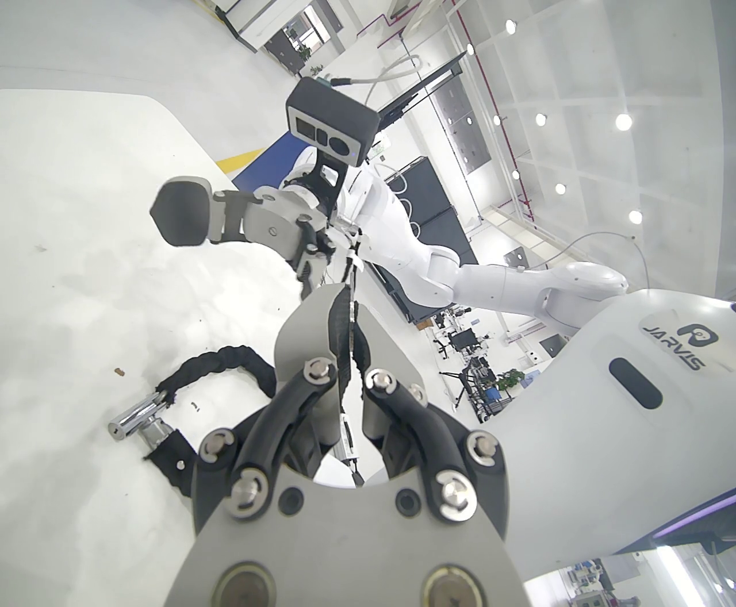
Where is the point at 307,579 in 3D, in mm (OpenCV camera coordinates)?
(-8, 50, 48)

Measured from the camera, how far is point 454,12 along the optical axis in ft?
15.934

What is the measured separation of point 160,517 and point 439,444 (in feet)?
0.880

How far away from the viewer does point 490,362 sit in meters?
5.926

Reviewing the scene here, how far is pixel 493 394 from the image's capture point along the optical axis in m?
5.450

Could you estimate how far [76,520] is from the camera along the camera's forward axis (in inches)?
6.55

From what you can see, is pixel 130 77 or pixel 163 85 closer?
pixel 130 77

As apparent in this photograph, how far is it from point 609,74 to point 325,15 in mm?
5147

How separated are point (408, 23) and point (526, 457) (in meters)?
7.732

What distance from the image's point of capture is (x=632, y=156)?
11.535 feet

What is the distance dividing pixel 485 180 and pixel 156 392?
775.3 centimetres

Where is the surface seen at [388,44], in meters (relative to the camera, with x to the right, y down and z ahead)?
(0.761, -5.478, 5.411)

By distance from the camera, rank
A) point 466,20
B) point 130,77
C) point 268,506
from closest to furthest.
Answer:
point 268,506
point 130,77
point 466,20

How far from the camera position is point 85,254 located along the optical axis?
0.882 feet

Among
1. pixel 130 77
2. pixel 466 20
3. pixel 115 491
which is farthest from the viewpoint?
pixel 466 20

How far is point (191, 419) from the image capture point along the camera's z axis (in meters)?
0.282

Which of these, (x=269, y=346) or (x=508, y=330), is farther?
(x=508, y=330)

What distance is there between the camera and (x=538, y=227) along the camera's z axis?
20.532ft

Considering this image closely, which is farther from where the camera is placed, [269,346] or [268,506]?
[269,346]

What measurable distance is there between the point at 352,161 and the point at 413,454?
0.708ft

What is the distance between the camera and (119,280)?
0.288 m

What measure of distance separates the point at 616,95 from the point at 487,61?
2.732 meters

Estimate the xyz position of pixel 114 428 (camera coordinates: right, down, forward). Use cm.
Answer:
(-19.3, 9.8, 21.2)
